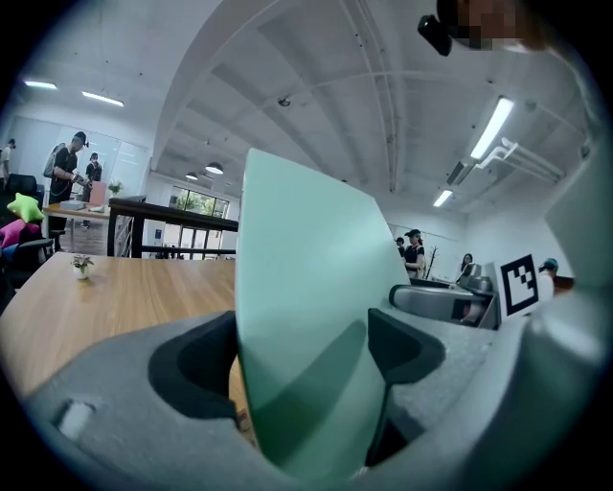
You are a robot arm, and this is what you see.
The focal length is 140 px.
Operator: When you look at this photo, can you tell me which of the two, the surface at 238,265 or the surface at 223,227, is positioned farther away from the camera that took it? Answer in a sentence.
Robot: It's the surface at 223,227.
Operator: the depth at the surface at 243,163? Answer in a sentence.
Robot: The camera is 5.21 m from the surface at 243,163.
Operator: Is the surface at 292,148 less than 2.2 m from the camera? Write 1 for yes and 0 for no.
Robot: 0
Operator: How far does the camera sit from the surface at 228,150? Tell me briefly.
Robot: Around 4.33 m.
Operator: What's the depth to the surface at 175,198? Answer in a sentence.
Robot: That's 4.97 m.
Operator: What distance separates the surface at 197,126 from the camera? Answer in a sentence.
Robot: It's about 2.98 m away.
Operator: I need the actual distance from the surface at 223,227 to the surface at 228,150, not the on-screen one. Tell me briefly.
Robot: Somewhere around 5.12 m.
